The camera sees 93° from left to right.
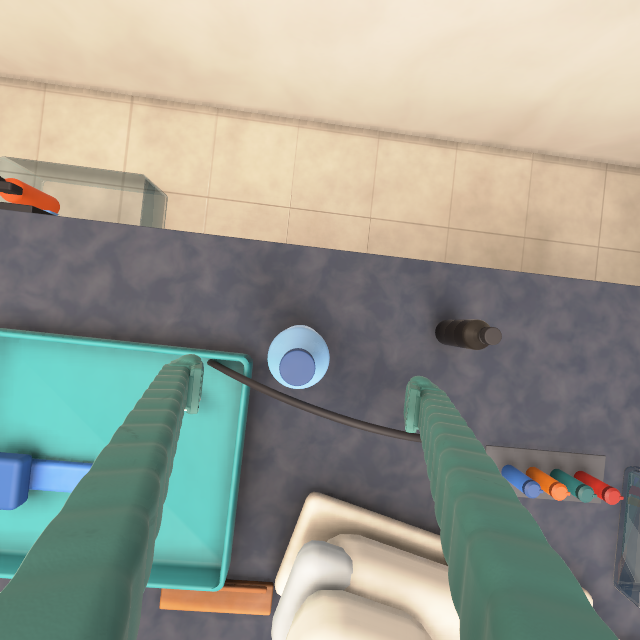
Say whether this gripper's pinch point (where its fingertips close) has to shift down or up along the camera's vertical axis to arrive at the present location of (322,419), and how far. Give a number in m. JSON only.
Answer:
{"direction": "down", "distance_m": 0.101}

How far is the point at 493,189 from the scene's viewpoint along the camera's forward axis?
4.185 feet

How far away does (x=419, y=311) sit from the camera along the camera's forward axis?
52.4 centimetres

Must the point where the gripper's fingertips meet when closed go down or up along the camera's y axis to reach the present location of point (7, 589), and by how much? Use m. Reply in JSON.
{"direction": "up", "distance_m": 0.019}

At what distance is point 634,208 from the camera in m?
1.309

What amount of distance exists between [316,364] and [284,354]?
1.70 inches

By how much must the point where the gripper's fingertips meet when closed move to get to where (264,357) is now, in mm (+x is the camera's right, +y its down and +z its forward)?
(-79, -4, 215)

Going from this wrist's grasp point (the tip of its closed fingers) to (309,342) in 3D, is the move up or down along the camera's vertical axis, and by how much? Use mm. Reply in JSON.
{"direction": "up", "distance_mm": 43}

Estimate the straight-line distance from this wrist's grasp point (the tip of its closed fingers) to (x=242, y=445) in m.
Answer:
0.260

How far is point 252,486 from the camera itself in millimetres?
508

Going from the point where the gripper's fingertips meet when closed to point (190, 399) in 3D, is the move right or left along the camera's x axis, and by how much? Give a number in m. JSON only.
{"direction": "left", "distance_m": 0.091}

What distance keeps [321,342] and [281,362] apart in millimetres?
79

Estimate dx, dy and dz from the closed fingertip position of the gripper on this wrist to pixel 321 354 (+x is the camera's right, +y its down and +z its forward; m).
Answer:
(0.016, -0.029, 0.044)

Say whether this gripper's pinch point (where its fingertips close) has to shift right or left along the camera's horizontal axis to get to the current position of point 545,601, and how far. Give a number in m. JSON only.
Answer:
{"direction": "right", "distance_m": 0.061}

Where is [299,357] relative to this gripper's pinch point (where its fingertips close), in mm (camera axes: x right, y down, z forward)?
(-5, -32, -12)

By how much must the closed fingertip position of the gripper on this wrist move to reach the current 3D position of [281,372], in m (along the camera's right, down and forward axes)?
(-0.022, -0.018, -0.013)

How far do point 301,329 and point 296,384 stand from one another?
8.5 centimetres

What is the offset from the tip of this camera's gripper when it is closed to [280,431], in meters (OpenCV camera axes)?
(-0.052, 0.120, 0.216)

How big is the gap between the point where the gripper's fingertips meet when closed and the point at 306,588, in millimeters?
272

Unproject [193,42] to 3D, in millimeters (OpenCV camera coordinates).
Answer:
(-386, -846, 927)
